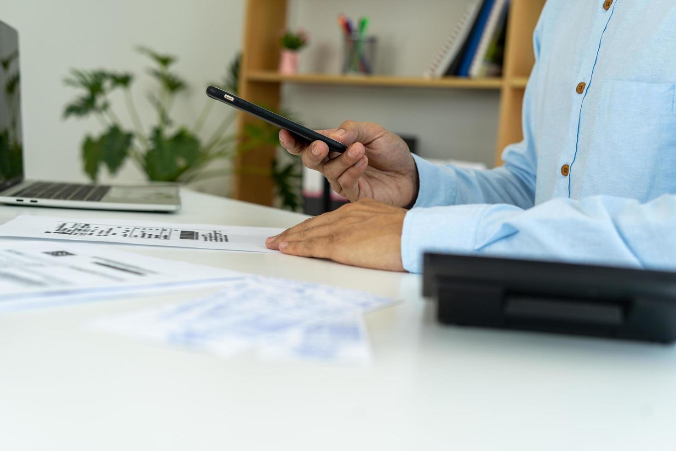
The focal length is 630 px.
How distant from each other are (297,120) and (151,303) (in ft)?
8.75

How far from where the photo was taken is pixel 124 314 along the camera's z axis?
429 mm

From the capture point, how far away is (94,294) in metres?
0.48

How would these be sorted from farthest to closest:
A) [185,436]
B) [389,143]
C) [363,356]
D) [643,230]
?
1. [389,143]
2. [643,230]
3. [363,356]
4. [185,436]

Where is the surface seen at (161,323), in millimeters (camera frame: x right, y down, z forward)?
(-110, 61, 394)

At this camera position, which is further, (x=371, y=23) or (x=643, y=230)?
(x=371, y=23)

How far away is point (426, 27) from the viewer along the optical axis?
2.75m

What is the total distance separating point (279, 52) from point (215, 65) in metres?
0.42

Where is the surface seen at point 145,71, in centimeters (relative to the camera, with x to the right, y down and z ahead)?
(-89, -72, 294)

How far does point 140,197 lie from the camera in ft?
3.81

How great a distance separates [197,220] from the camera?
1025 millimetres

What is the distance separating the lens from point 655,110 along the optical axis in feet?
3.07

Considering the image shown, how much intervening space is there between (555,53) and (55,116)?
2.17 metres

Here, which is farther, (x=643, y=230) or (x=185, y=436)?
(x=643, y=230)

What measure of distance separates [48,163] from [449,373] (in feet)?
8.63

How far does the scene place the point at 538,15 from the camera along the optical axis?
2.21 metres

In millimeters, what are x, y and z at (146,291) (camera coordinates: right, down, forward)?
(-151, 52, 501)

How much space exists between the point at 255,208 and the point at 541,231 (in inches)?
30.9

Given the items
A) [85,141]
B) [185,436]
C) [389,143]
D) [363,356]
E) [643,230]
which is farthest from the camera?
[85,141]

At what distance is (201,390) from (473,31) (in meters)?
2.24

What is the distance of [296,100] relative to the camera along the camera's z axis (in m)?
3.11

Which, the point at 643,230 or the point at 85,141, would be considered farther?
the point at 85,141

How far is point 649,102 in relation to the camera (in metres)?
0.94
